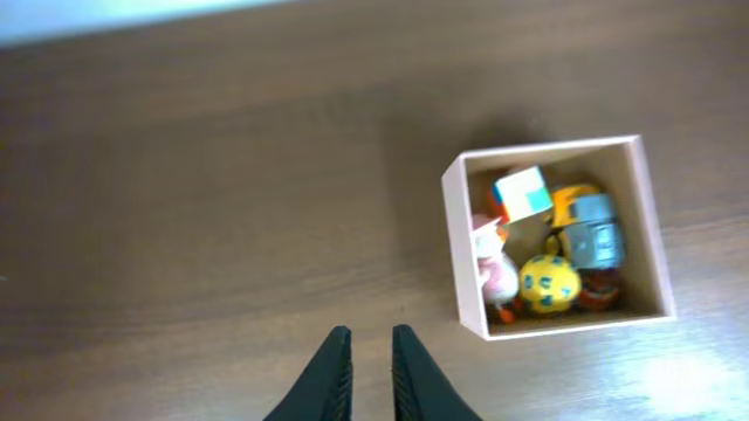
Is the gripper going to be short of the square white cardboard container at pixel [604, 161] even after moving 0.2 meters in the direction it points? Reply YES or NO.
YES

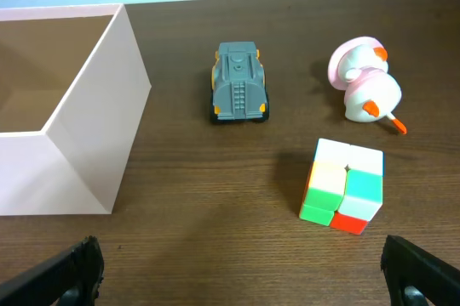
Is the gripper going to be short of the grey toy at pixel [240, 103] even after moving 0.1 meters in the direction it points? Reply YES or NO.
YES

